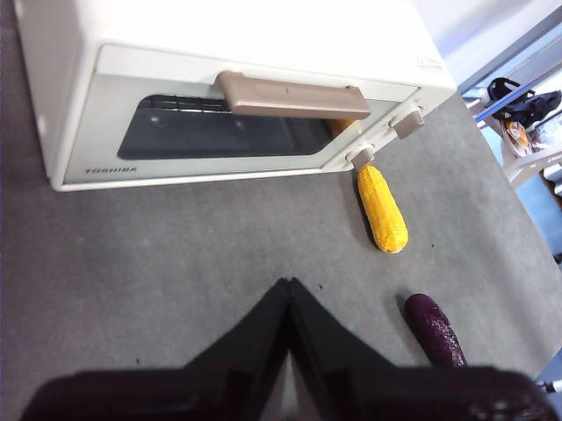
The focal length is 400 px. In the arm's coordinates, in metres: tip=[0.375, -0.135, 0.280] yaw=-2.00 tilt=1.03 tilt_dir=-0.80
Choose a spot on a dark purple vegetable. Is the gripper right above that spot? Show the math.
Dark purple vegetable: pixel (428, 322)
Going straight down, the gripper lands at: (118, 405)
Gap right in the image ≈ 0.339 m
Gap up in the image ≈ 0.110 m
Image right, in the arm's axes = (cos(yaw), sin(yaw)) = (cos(-2.00), sin(-2.00)) = (-0.416, -0.909)
Image up, in the arm's axes = (-sin(yaw), cos(yaw)) = (0.909, -0.416)
Move = gap right × image right + gap up × image up = 0.339 × (-0.416, -0.909) + 0.110 × (0.909, -0.416) = (-0.041, -0.354) m
Target = tip + move = (0.375, -0.135) + (-0.041, -0.354) = (0.334, -0.489) m
Length of the move = √((-0.041)² + (-0.354)²) = 0.356 m
Lined up (within 0.02 m)? 0.356 ≥ 0.02, so no
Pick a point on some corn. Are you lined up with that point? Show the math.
Corn: pixel (387, 223)
Going straight down, the gripper lands at: (118, 405)
Gap right in the image ≈ 0.278 m
Gap up in the image ≈ 0.225 m
Image right, in the arm's axes = (cos(yaw), sin(yaw)) = (cos(-2.00), sin(-2.00)) = (-0.416, -0.909)
Image up, in the arm's axes = (-sin(yaw), cos(yaw)) = (0.909, -0.416)
Move = gap right × image right + gap up × image up = 0.278 × (-0.416, -0.909) + 0.225 × (0.909, -0.416) = (0.089, -0.346) m
Target = tip + move = (0.375, -0.135) + (0.089, -0.346) = (0.464, -0.481) m
Length of the move = √(0.089² + (-0.346)²) = 0.357 m
Lined up (within 0.02 m)? 0.357 ≥ 0.02, so no
